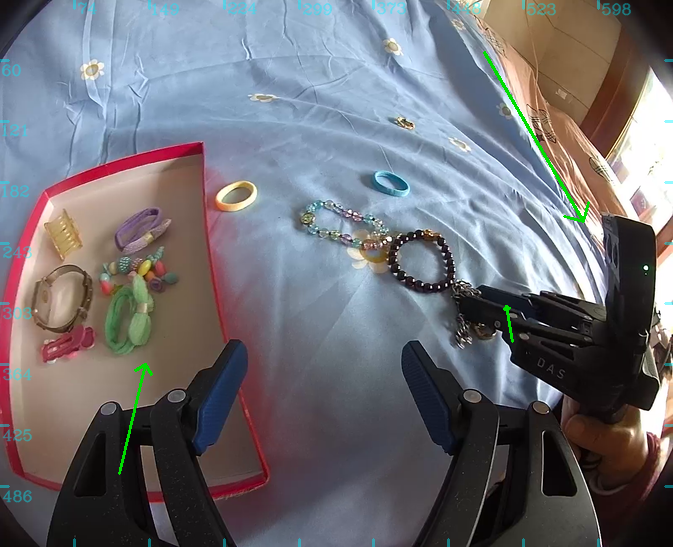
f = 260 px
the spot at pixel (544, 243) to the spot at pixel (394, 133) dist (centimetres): 26.1
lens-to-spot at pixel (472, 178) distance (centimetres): 29.5
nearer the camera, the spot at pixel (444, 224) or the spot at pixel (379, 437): spot at pixel (379, 437)
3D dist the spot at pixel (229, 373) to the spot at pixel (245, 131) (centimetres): 26.5
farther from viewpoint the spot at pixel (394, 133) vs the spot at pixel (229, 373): spot at pixel (394, 133)
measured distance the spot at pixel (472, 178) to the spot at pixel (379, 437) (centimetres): 33.0
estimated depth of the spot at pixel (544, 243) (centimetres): 26.2
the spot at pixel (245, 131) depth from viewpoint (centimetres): 25.3
